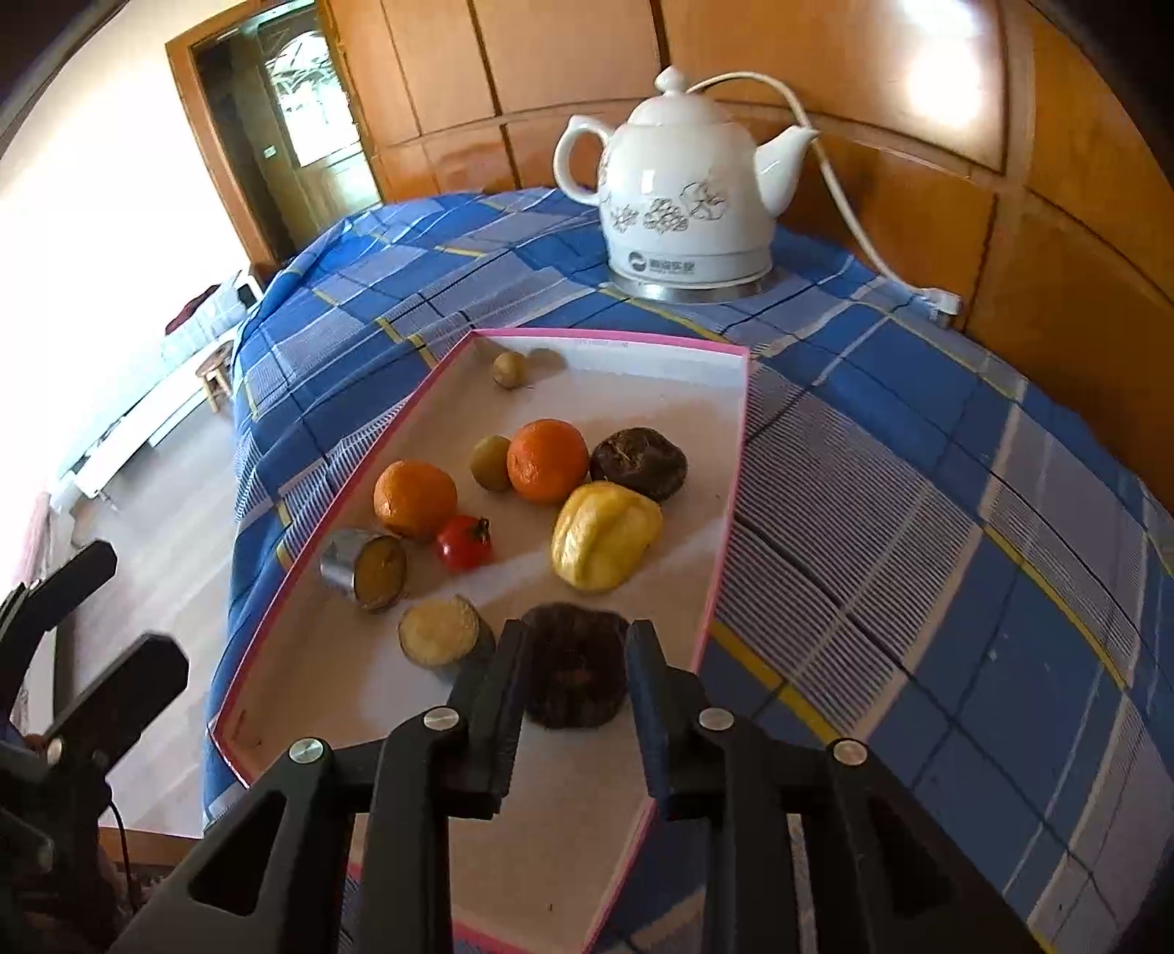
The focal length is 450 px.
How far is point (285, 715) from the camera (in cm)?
17.5
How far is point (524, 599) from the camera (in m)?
0.20
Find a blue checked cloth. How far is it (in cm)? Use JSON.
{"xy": [947, 581], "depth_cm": 16.7}
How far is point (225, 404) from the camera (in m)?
1.59
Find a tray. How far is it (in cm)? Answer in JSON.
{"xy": [536, 875], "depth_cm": 12.6}
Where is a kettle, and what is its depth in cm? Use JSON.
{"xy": [690, 200], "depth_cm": 25.9}
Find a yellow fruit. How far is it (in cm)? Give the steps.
Pixel: (605, 528)
Edges: (577, 588), (627, 488)
Size in pixels = sqrt((627 - 577)**2 + (588 - 488)**2) = 112 px
Actual size ~ 4.6 cm
Distance from the camera = focal length * actual size / size in pixels = 450 * 4.6 / 112 = 18.5 cm
